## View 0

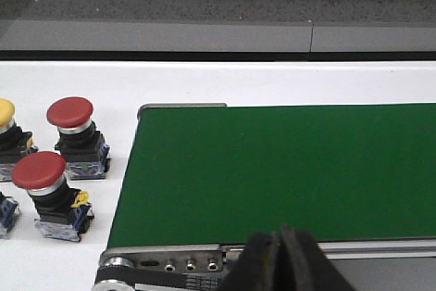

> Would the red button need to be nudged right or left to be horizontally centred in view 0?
right
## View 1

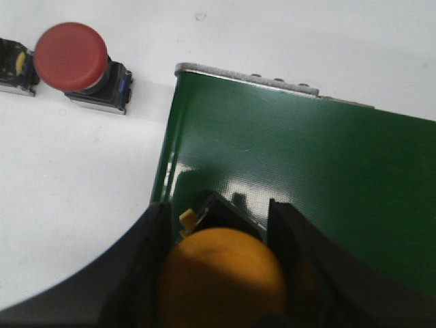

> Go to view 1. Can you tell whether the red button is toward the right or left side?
left
